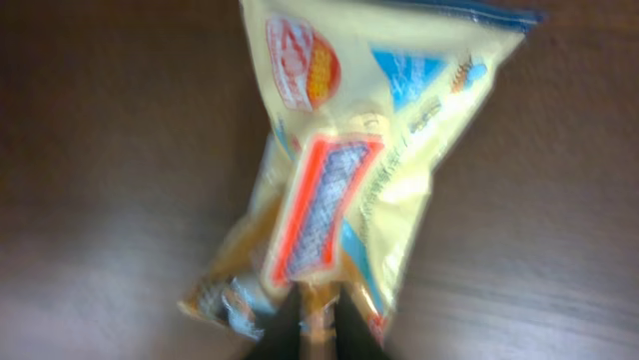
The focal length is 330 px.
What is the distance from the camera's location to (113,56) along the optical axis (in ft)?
0.71

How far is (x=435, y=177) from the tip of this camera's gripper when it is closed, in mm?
132

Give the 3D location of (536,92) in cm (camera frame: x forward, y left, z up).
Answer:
(18.3, -12.6, 4.9)

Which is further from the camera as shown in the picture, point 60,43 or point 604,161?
point 60,43

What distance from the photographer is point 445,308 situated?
21.1 centimetres

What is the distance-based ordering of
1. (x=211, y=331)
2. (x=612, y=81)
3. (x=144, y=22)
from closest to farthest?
(x=612, y=81) → (x=144, y=22) → (x=211, y=331)

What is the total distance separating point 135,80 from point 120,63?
1.5 centimetres

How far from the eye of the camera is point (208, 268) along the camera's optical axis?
0.23 meters

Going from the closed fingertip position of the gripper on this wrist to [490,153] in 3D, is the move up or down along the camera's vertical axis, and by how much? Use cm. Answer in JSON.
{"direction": "up", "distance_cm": 5.0}

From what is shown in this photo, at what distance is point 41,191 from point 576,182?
0.36 m

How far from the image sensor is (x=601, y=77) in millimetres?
178

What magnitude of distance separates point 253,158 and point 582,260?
0.700 ft

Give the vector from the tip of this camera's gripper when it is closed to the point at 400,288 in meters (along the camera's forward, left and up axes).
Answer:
(0.118, -0.056, -0.037)

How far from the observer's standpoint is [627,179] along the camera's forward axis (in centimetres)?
18.4

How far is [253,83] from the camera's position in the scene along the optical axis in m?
0.21

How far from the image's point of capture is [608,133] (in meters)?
0.18

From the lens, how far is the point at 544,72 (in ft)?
0.59

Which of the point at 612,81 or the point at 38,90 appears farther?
the point at 38,90

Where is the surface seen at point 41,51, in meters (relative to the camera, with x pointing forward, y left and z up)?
(0.224, 0.192, 0.089)

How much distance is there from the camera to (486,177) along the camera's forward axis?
7.66 inches

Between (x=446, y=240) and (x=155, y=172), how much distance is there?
0.20 m

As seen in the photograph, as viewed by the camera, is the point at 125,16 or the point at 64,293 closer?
the point at 125,16

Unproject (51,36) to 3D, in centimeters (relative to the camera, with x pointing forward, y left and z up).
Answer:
(22.1, 18.3, 9.8)

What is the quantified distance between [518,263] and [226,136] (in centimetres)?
20.3

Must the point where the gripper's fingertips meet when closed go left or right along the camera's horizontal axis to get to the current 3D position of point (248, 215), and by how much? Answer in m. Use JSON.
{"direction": "left", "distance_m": 0.046}

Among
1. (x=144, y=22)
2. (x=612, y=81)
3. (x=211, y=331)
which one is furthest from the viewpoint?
(x=211, y=331)

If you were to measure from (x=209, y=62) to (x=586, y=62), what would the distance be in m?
0.22
